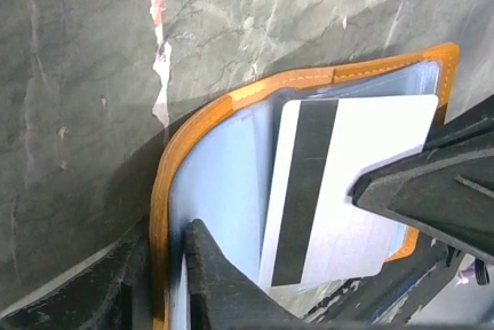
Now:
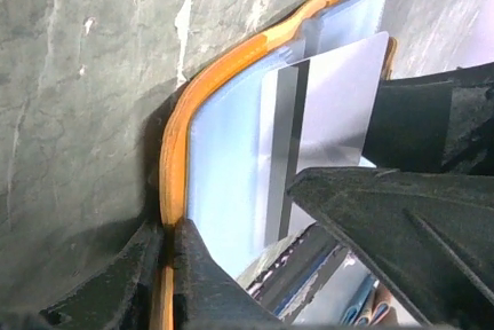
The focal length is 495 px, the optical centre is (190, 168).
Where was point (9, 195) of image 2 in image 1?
[15, 261]
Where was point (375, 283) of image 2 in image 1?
out of view
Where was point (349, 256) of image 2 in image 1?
[457, 273]
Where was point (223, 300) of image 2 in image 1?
on the gripper
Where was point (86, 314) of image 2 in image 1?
on the gripper
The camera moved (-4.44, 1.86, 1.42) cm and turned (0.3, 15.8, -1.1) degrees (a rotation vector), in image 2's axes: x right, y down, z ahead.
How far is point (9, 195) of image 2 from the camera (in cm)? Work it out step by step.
Match in image 1: (15, 261)
Lens distortion: small
Without the rotation = (15, 261) rotated by (-0.3, -15.8, 1.1) degrees = (-163, 273)
Shift in x = -163 - 9 = -172 px
Pixels from centre = -163 - 190 = -353 px
Depth = (focal length · move right - pixels from centre · move ahead) / shift = (495 · (-4.44) - (-353) · 1.42) / (-172) = (-2197.8 - (-501.26)) / (-172) = -1696.54 / (-172) = 9.9 cm
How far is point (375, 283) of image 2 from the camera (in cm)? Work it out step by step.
Match in image 1: out of view, so can't triangulate
Depth by eye ≈ 85.7 cm
